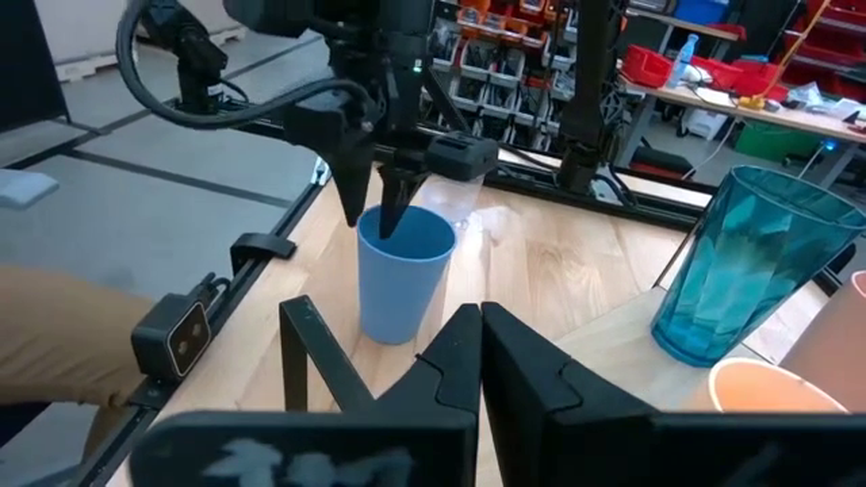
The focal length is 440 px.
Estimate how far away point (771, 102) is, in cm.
216.4
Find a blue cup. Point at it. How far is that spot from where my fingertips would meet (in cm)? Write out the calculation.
Where the fingertips would meet: pixel (477, 320), depth ≈ 10.9 cm
Blue cup: pixel (401, 261), depth ≈ 32.0 cm
Forward = object depth − fingertip depth = 32.0 − 10.9 = 21.1 cm
Right of the fingertips ≈ -3.5 cm
Down from the fingertips ≈ -0.7 cm
Distance = √(forward² + right² + down²) = √(21.1² + (-3.5)² + (-0.7)²) = 21.4 cm
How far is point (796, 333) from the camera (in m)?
0.521
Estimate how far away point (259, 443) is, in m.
0.035
